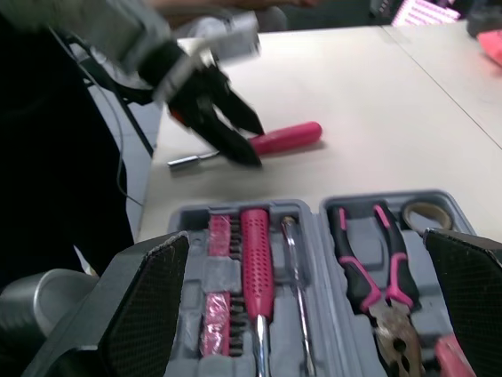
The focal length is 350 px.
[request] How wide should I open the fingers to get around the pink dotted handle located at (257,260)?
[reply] 0.8 in
